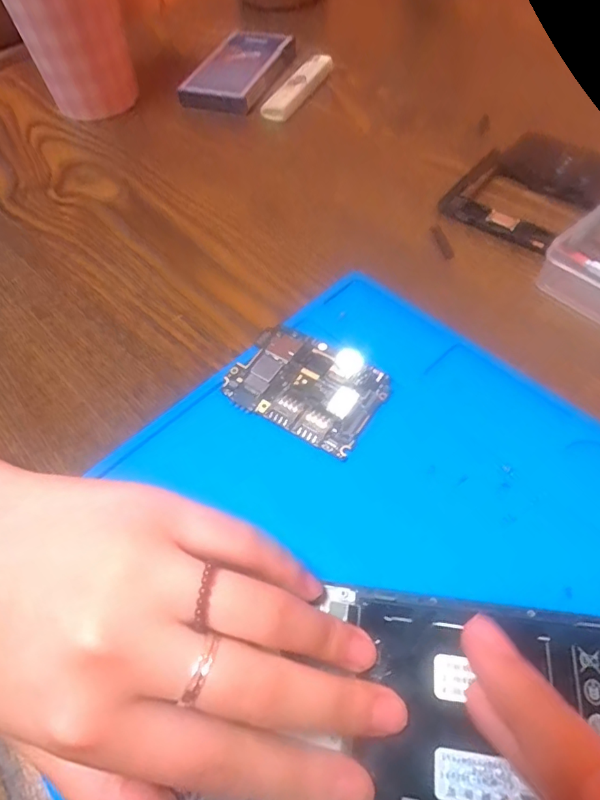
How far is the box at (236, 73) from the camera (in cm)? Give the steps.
Opposite edges: (181, 103), (294, 38)
Real span ≈ 10.2 cm
Span in pixels = √((294 − 181)² + (103 − 38)²) = 130 px
Focal length ≈ 500 px
Distance = focal length × real span / span in pixels = 500 × 10.2 / 130 = 39.2 cm
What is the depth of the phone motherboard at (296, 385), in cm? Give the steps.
Opposite edges: (234, 364), (363, 430)
Real span ≈ 6.6 cm
Span in pixels = √((363 − 234)² + (430 − 364)²) = 145 px
Distance = focal length × real span / span in pixels = 500 × 6.6 / 145 = 22.8 cm
